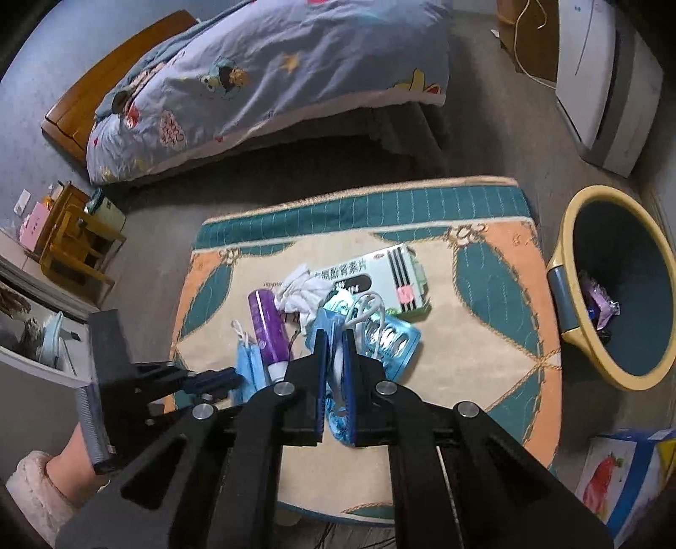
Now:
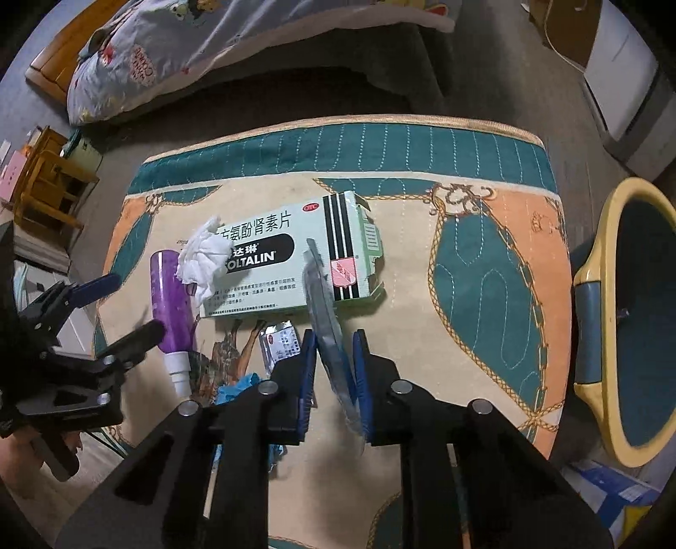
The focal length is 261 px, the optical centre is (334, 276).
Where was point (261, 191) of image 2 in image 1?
[332, 244]
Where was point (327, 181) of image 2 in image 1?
[379, 234]
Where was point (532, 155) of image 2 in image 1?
[509, 194]
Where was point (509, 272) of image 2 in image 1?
[503, 274]
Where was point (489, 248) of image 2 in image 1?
[487, 261]
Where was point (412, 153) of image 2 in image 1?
[431, 209]
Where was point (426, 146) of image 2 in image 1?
[440, 202]
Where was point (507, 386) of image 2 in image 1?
[516, 343]
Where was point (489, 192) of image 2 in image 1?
[483, 227]
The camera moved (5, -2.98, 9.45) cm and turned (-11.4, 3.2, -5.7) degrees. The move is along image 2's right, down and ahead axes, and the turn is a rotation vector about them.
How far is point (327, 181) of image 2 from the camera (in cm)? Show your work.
Match in image 1: (379, 234)
Lens distortion: small
Without the rotation = (379, 234) rotated by (11.4, -3.2, 5.7) degrees = (373, 183)
Parallax in x = 373 − 327 = 46 px
Pixels from centre = 373 − 334 = 39 px
Depth = (focal length × move right − pixels from centre × move ahead) / parallax = (261 × 5 − 39 × 9.45) / 46 = (1305 − 368.55) / 46 = 936.45 / 46 = 20.4 cm
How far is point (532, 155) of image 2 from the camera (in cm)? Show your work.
Match in image 1: (509, 194)
Lens distortion: too large to triangulate
Depth ≈ 15.3 cm
